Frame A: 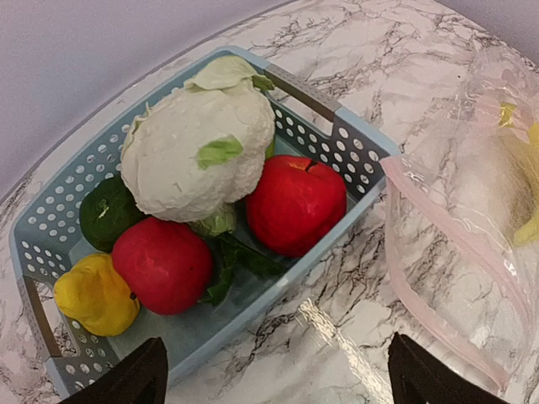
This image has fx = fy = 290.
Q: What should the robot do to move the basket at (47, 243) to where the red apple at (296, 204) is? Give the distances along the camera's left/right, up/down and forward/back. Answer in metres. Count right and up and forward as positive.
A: (0.255, 0.040, -0.052)
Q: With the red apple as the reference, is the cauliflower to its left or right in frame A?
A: left
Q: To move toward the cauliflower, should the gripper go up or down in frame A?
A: up
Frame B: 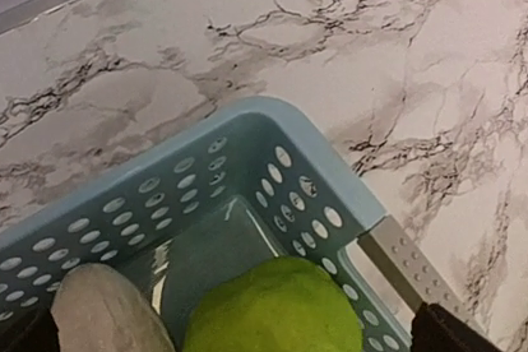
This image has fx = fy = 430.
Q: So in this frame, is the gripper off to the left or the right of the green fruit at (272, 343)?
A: left
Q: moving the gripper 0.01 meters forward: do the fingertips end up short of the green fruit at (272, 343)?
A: yep
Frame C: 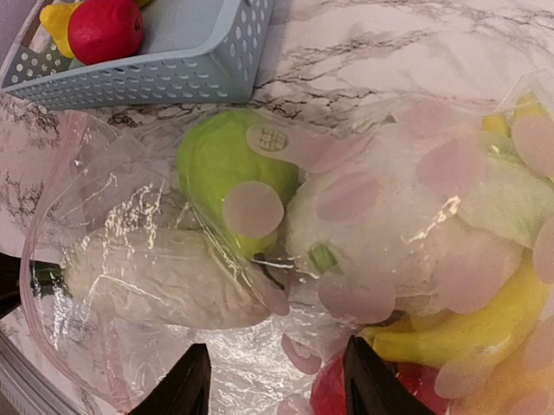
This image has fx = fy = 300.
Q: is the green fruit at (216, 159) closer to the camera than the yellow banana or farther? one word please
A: farther
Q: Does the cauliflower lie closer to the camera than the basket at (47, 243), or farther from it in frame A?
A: closer
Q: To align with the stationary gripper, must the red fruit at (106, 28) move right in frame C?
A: yep
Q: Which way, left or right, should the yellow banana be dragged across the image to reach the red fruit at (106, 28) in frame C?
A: left
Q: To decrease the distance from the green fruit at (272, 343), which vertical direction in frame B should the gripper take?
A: down
